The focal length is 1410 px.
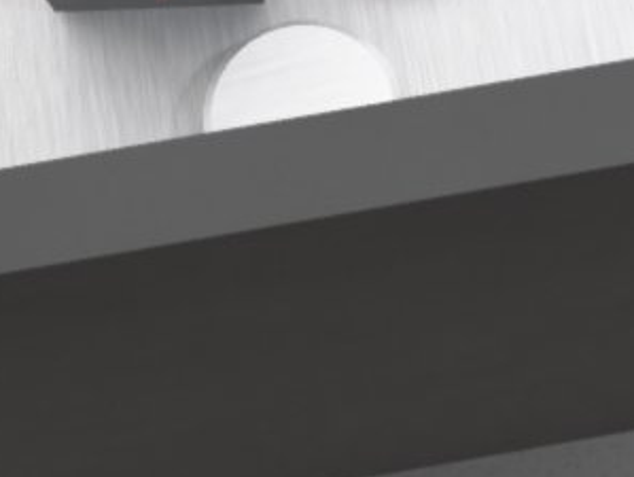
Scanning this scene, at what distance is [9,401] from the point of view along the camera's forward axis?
17.31 inches

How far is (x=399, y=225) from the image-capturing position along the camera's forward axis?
0.280 meters

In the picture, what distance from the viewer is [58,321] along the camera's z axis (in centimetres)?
32.1

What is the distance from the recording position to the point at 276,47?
597mm
